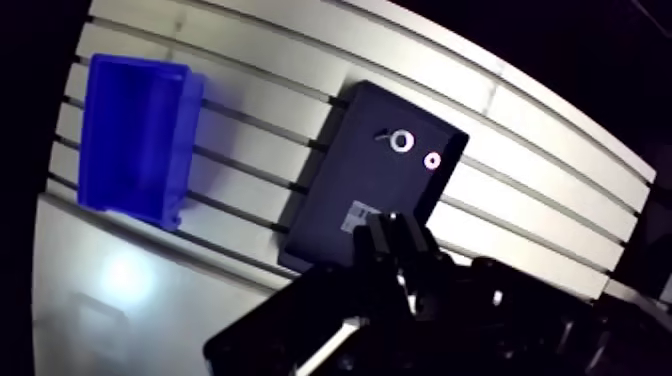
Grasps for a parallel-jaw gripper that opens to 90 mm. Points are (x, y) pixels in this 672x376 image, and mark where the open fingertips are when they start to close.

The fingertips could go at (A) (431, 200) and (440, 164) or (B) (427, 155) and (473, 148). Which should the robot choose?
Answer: B

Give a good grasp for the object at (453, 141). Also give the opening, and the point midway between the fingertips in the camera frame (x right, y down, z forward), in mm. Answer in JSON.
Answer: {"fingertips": [[430, 157], [467, 151]], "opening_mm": 45, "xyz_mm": [138, -40, 397]}

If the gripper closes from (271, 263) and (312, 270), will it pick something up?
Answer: No

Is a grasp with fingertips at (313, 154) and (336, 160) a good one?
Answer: Yes

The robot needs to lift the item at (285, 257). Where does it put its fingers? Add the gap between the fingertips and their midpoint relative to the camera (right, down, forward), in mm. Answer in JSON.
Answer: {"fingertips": [[302, 174], [328, 182]], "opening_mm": 28, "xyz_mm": [-6, -14, 396]}

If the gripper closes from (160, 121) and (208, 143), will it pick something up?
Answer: Yes

